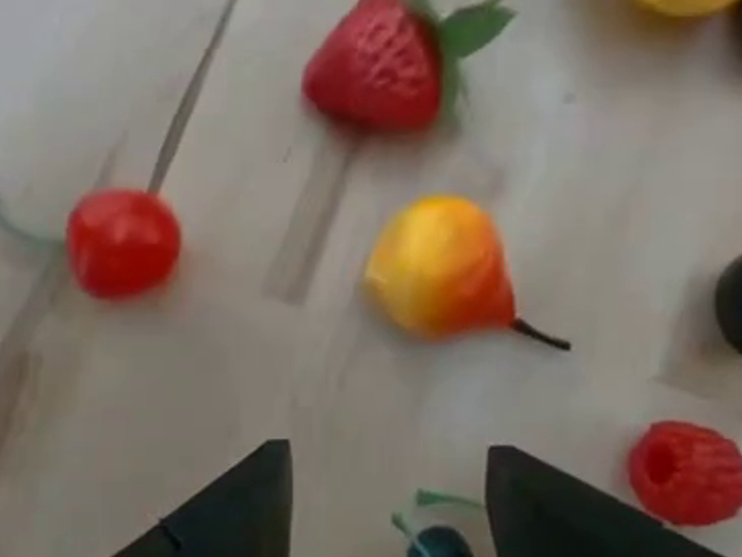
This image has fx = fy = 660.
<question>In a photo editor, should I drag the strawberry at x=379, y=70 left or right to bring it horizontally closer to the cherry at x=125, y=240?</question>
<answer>Left.</answer>
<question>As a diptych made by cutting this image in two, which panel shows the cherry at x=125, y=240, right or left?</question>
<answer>Left.</answer>
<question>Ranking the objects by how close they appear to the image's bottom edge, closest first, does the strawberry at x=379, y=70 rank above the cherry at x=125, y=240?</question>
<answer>No.</answer>
